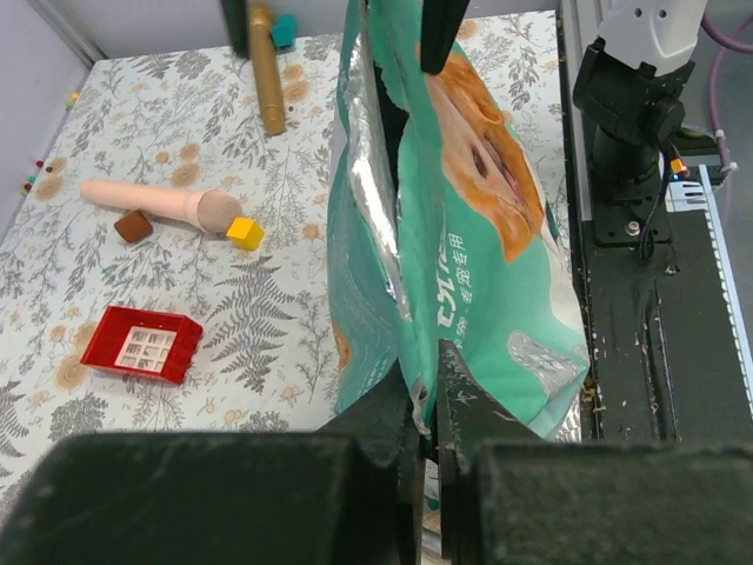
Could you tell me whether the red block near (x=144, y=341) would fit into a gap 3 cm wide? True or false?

false

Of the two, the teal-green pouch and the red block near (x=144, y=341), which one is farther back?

The red block is the more distant one.

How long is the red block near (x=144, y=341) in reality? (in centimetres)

Somewhere around 10.7 cm.

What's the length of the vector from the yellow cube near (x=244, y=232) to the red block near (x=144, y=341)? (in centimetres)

Close to 15.6 cm.

